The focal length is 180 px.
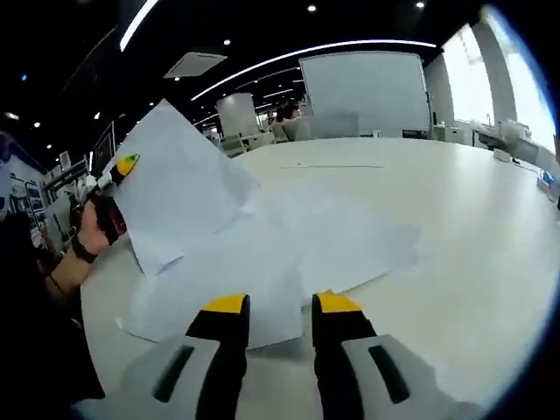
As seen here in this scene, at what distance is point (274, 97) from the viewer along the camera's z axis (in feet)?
15.862

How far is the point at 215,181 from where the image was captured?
26.9 cm

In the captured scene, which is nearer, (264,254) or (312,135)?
(264,254)

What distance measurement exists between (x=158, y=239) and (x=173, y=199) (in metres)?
0.066

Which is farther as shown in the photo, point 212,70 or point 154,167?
point 212,70

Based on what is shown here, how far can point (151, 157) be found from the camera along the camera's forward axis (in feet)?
0.834

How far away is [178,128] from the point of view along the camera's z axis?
0.268m

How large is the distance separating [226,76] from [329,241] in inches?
202.76

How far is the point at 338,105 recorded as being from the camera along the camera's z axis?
1.070 meters

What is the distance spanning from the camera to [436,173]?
294 mm

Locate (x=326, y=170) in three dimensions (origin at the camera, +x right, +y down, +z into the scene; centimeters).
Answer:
(11.1, -10.2, 42.6)

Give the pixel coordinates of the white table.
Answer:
(472, 219)

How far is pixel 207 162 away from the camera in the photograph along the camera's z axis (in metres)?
0.269

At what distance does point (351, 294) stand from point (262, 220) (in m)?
0.170

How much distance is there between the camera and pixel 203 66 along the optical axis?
244.6 cm

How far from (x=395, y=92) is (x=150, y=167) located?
1388 millimetres

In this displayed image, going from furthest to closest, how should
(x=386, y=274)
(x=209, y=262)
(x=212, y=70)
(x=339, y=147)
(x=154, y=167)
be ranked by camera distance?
(x=212, y=70) → (x=339, y=147) → (x=154, y=167) → (x=209, y=262) → (x=386, y=274)

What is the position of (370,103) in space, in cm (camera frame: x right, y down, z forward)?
(61.0, -73.9, 98.0)
